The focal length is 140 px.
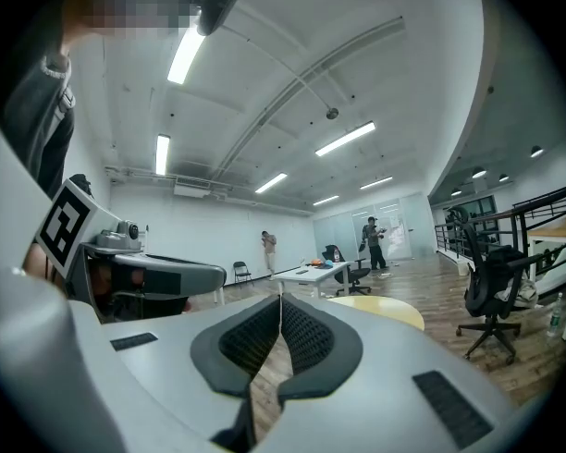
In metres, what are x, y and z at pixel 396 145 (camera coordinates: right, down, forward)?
(3.614, -2.563, 3.363)

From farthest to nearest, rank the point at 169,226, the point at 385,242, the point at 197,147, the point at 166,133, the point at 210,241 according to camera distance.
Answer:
the point at 385,242 > the point at 210,241 > the point at 169,226 > the point at 197,147 > the point at 166,133

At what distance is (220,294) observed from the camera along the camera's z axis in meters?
2.510

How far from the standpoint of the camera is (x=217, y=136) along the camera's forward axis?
246.4cm

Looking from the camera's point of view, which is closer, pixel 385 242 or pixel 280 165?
pixel 280 165

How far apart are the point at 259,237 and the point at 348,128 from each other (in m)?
4.530

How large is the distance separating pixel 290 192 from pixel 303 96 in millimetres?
4454

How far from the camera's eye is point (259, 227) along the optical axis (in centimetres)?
540.4

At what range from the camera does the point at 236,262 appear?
439.3 centimetres

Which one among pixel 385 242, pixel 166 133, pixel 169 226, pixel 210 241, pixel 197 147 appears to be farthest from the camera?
pixel 385 242

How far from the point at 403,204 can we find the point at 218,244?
6993 millimetres

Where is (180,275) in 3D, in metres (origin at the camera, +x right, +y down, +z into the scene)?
(-0.090, 0.043, 0.103)

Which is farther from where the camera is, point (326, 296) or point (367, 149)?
point (367, 149)

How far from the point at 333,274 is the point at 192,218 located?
408.8 centimetres

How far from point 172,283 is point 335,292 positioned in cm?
319.9

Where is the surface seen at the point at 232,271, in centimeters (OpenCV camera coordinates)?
(-164.9, 147.6, 432.5)

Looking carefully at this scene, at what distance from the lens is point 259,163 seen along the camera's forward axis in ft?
13.242

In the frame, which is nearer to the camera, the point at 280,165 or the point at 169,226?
the point at 169,226

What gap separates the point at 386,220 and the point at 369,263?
192.4 centimetres

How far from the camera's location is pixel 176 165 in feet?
9.638

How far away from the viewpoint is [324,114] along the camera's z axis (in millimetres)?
2456

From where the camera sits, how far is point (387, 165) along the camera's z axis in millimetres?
4559

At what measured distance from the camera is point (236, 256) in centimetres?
452.7
